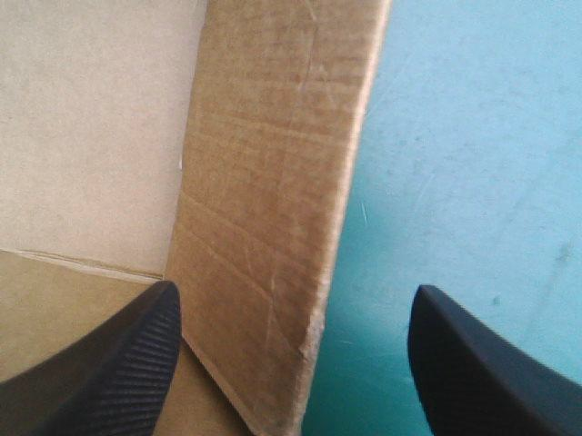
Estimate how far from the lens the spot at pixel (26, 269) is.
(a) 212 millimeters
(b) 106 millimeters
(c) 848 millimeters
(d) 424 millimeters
(a)
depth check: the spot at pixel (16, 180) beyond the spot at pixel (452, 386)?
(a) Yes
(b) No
(a)
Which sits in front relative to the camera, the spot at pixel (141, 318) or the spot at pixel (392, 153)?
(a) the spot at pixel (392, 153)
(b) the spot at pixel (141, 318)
(b)
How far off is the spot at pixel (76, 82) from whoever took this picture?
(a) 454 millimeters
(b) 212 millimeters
(b)
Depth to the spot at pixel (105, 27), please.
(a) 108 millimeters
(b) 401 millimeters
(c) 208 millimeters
(c)
